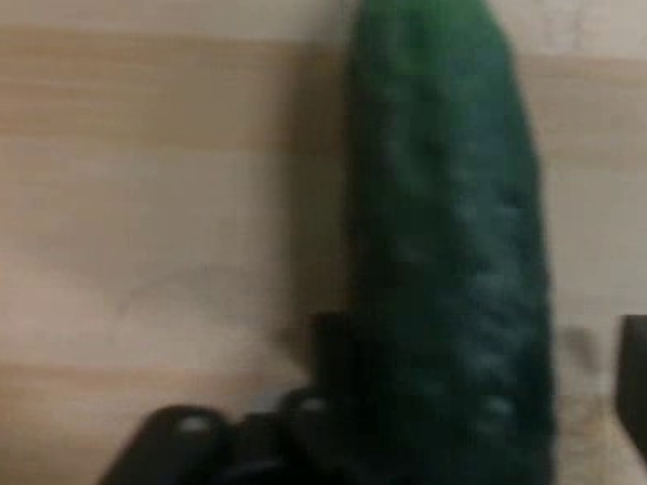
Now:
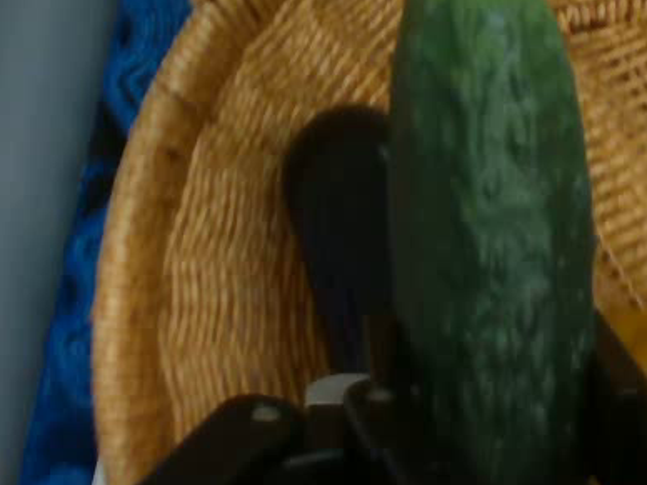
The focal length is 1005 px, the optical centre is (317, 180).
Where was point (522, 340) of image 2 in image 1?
moved
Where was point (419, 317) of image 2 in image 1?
moved
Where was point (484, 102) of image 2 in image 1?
moved
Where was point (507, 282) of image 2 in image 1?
moved
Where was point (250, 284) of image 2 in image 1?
out of view
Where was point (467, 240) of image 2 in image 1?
moved
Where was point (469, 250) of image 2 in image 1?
moved
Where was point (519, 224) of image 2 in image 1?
moved
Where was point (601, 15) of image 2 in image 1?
out of view
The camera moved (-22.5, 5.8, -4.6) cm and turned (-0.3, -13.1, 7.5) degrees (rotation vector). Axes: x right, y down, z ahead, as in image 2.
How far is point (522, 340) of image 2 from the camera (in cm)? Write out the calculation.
Same point in image 1: it moved, so can't triangulate
Depth by eye ~ 14.3 cm
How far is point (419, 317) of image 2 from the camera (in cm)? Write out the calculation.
Same point in image 1: it moved, so can't triangulate
Depth by eye ~ 15.1 cm
